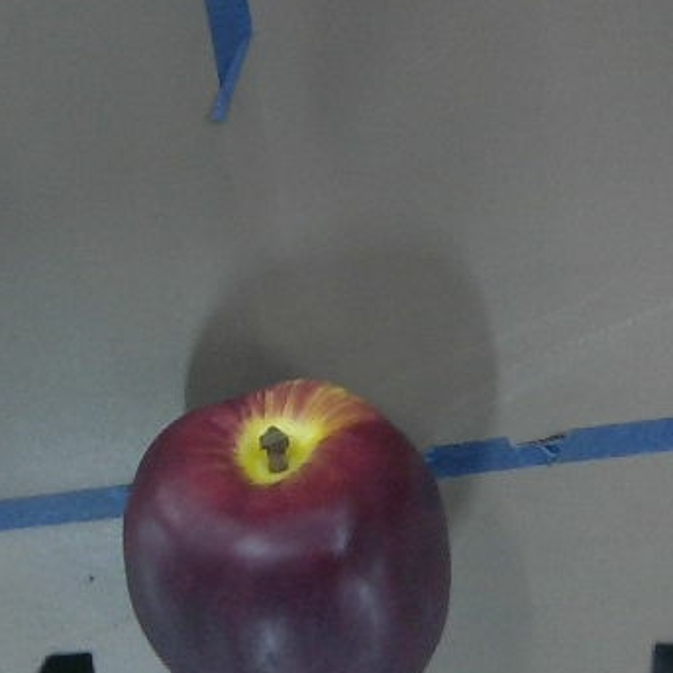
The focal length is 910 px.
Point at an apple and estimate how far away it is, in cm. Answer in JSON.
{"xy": [285, 532], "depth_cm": 18.8}
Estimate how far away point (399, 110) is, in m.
0.21
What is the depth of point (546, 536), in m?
0.25
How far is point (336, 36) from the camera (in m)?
0.21
